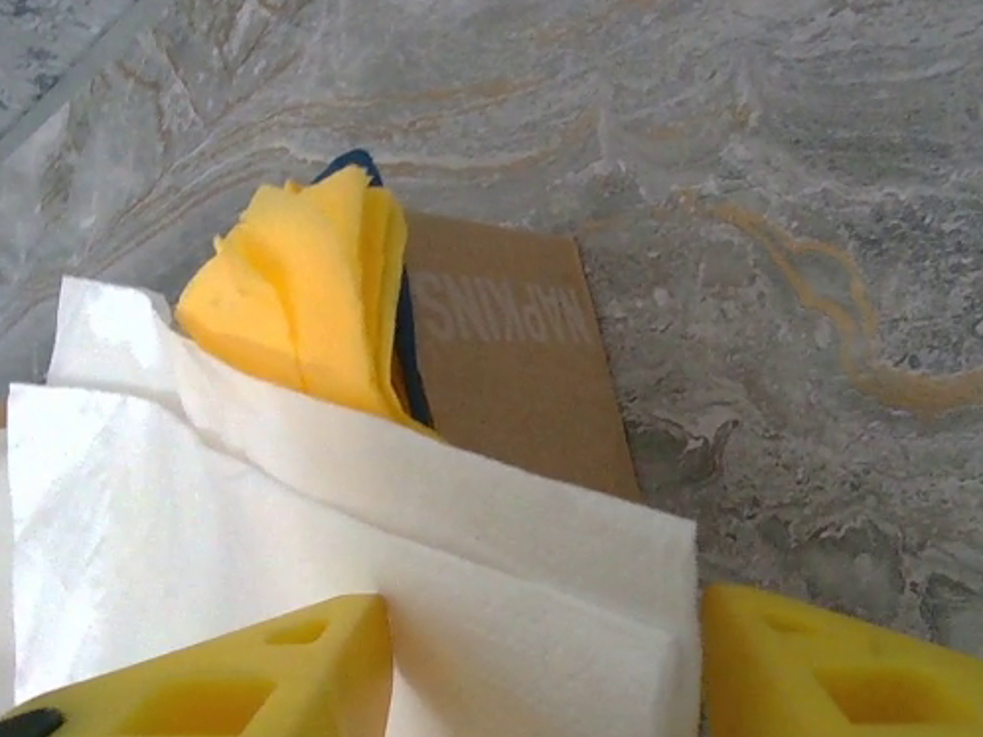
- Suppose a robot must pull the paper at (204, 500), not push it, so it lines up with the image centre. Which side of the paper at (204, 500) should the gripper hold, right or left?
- right
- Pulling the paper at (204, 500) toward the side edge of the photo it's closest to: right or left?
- left
